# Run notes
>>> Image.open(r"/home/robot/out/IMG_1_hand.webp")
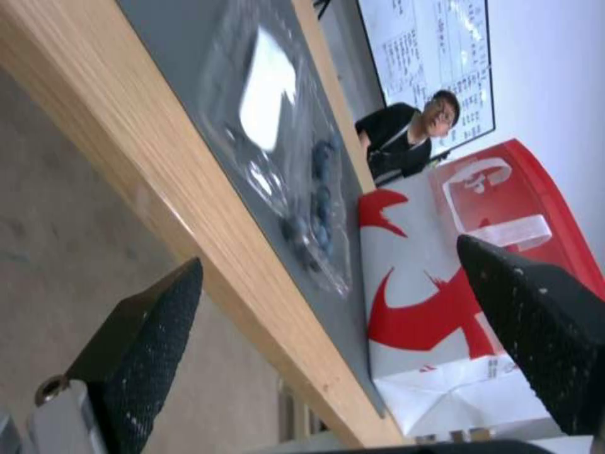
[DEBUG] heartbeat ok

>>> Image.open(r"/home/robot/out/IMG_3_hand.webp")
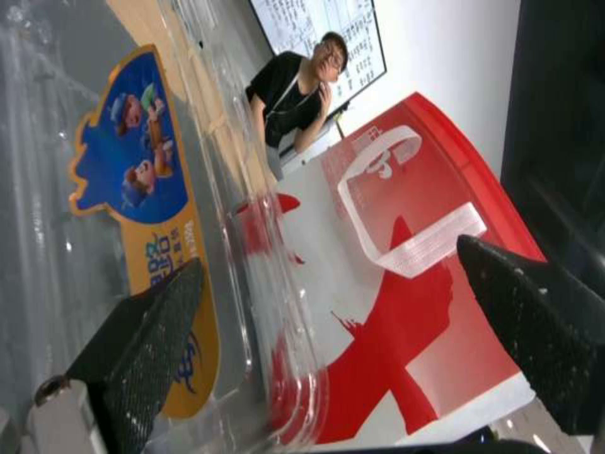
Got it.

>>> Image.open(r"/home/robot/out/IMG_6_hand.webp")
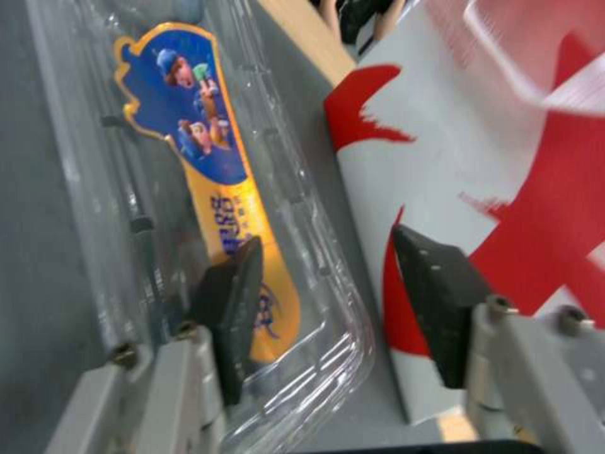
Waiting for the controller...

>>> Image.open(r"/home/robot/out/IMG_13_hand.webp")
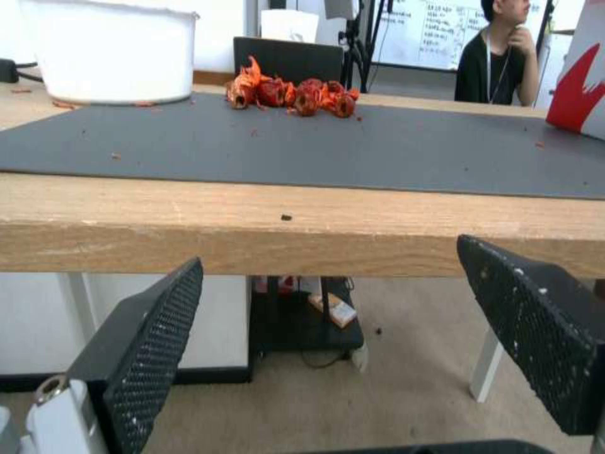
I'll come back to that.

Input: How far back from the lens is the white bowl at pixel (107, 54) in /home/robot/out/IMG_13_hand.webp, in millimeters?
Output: It's roughly 361 mm from the lens.
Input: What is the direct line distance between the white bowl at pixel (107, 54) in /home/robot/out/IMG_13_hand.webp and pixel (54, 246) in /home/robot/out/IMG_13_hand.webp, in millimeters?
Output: It comes to 282 mm.
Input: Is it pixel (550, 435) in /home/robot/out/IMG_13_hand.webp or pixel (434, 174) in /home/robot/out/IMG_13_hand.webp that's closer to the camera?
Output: That would be pixel (434, 174) in /home/robot/out/IMG_13_hand.webp.
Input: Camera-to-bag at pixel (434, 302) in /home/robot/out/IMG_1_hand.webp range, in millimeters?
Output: 430 mm, roughly.
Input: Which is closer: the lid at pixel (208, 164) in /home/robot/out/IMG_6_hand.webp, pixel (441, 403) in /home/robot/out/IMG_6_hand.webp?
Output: The lid at pixel (208, 164) in /home/robot/out/IMG_6_hand.webp is nearer.
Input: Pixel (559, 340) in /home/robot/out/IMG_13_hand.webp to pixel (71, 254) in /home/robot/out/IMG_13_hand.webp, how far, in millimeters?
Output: Approximately 200 mm.
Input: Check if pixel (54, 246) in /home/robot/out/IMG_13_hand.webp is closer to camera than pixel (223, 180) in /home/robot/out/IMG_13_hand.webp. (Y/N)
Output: Y.
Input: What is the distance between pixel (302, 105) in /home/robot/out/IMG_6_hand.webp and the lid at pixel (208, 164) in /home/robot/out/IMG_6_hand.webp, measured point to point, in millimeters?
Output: 212 mm or so.
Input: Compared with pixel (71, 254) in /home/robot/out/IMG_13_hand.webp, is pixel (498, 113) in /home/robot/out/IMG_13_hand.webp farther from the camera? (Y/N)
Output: Y.
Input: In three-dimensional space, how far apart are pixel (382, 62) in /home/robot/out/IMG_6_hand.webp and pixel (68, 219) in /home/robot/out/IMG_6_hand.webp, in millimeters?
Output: approx 308 mm
